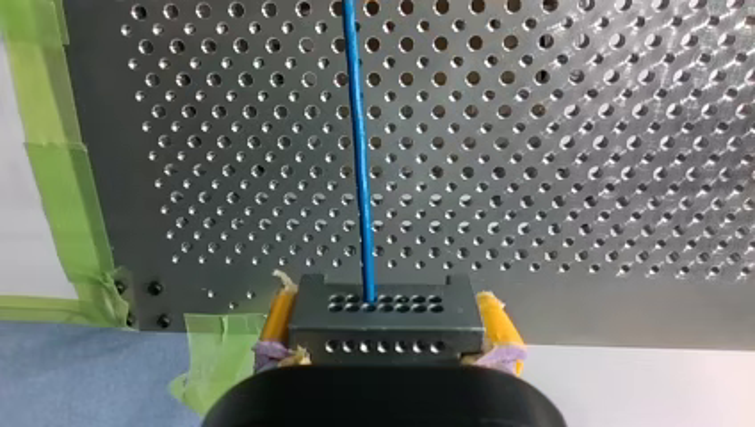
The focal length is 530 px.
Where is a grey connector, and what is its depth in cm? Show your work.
Position in the image: (383, 335)
Edge pixels: (291, 320), (480, 322)
Span in the image = √((480 - 291)² + (322 - 320)²) = 189 px
Real span ≈ 4.0 cm
Depth = focal length · real span / span in the image = 530 · 4.0 / 189 = 11.2 cm
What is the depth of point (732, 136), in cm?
32.6
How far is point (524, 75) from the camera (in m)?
0.32
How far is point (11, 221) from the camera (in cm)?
39.9
